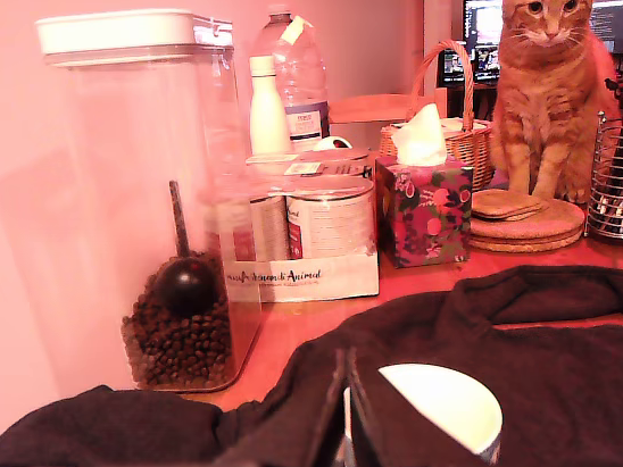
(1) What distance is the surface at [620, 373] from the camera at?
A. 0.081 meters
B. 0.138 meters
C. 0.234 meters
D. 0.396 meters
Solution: D
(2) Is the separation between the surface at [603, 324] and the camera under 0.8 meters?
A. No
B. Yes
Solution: B
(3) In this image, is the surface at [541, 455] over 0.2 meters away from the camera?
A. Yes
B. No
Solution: A
